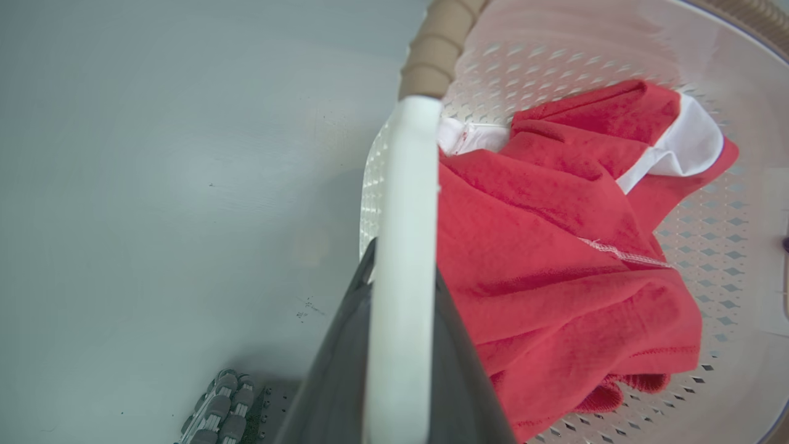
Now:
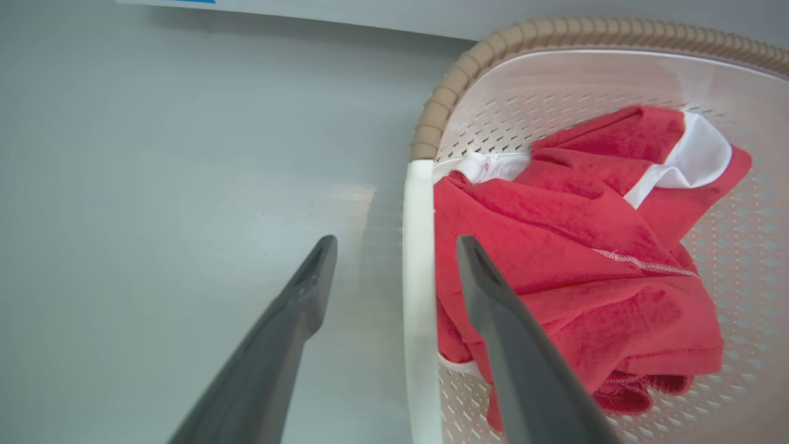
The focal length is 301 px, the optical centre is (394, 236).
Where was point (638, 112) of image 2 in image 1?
moved
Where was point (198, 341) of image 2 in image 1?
[170, 139]
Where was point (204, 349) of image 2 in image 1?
[175, 144]
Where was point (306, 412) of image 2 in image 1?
[253, 195]
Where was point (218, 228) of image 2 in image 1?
[183, 58]
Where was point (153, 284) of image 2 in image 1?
[134, 94]
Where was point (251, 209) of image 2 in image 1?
[208, 48]
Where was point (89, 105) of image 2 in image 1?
out of view
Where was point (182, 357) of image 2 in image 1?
[158, 149]
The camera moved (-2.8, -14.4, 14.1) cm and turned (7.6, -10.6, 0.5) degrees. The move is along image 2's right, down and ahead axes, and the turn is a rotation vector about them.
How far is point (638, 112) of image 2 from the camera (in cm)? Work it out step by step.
In image 1: it moved, so can't triangulate
Depth ~ 19.5 cm
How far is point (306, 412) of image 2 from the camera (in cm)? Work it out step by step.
In image 1: (253, 195)
Lens distortion: small
Without the rotation = (253, 195) rotated by (-7.6, 10.6, -0.5) degrees = (317, 238)
Shift in y = 238 - 412 = -174 px
Pixels from centre = 238 - 236 = 2 px
Depth = (focal length * move down - pixels from centre * move ahead) / shift = (301 * (-14.4) - 2 * 14.1) / (-174) = (-4334.4 - 28.2) / (-174) = -4362.6 / (-174) = 25.1 cm
